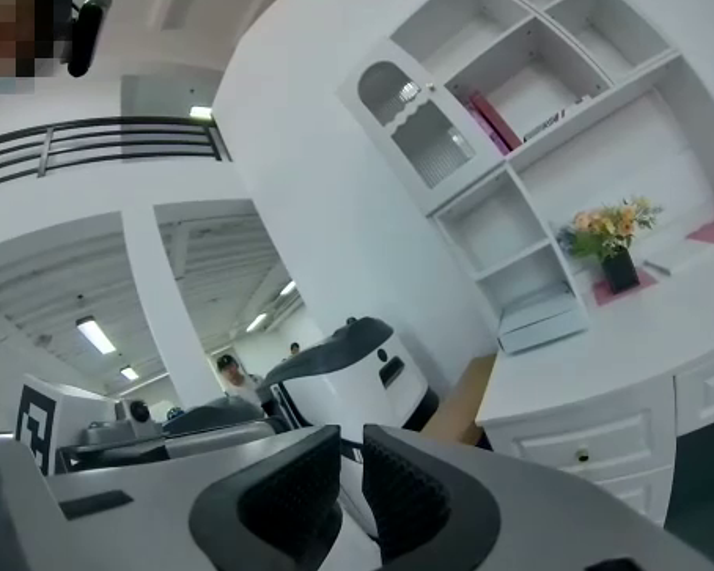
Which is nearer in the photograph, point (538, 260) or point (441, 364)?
point (538, 260)

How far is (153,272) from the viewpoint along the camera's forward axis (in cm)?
111.8

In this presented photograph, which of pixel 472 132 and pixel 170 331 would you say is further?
pixel 170 331

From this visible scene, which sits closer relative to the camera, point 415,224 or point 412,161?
point 412,161

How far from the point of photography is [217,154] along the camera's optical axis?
6.463ft

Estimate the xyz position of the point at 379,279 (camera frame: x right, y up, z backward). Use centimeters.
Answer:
(11.7, 3.3, -122.0)

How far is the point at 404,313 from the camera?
1165mm

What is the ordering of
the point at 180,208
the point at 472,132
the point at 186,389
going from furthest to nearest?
the point at 180,208, the point at 186,389, the point at 472,132

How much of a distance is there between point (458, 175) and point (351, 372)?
709 millimetres

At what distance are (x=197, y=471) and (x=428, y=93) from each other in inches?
36.63

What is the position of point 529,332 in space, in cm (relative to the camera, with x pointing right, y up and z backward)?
(47.1, -12.2, -55.8)

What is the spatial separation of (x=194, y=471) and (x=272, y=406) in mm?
962

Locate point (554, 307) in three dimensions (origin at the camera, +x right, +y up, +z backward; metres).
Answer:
(0.557, -0.052, -0.556)

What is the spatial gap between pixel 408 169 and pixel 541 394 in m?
0.737

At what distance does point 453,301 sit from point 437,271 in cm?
14.7

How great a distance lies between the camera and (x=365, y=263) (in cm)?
125.3

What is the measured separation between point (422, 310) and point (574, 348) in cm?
69.5

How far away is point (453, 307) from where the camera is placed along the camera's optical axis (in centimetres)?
99.6

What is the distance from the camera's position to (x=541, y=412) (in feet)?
1.118

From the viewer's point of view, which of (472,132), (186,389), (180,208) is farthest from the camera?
(180,208)

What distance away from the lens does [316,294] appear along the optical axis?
1553mm

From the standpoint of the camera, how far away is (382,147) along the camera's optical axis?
0.782m

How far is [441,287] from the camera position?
1016mm
